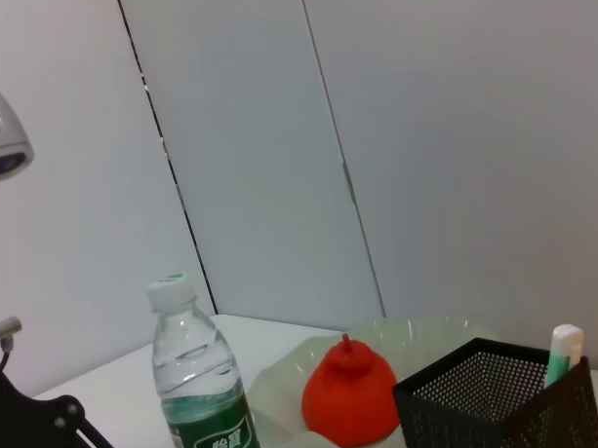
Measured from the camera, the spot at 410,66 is 55 centimetres away.
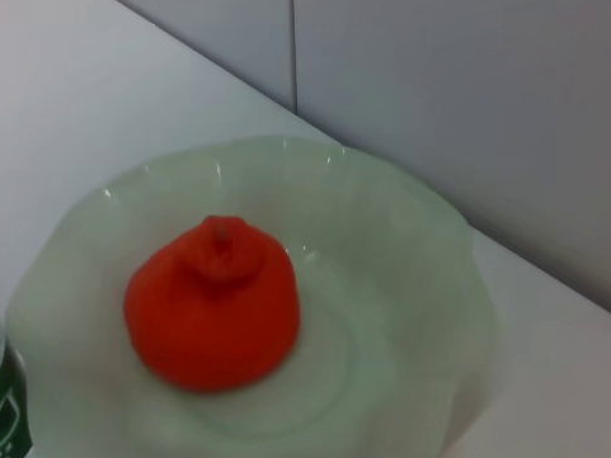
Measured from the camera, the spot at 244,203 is 42 centimetres away.
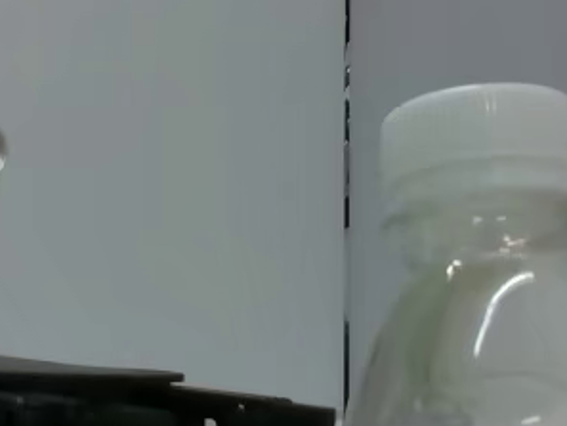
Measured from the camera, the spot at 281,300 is 93 centimetres away.
